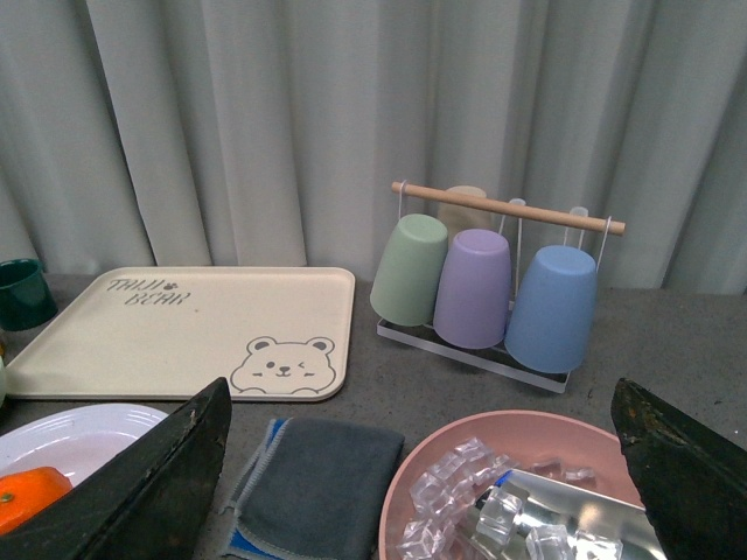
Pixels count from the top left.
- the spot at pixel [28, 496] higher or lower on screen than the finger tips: lower
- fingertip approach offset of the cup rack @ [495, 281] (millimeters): 313
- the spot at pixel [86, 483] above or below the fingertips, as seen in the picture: below
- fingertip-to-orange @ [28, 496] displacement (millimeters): 259 to the left, 230 down, 136 forward
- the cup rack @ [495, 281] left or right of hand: right
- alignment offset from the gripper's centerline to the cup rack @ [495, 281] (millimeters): 107 to the right, 150 down
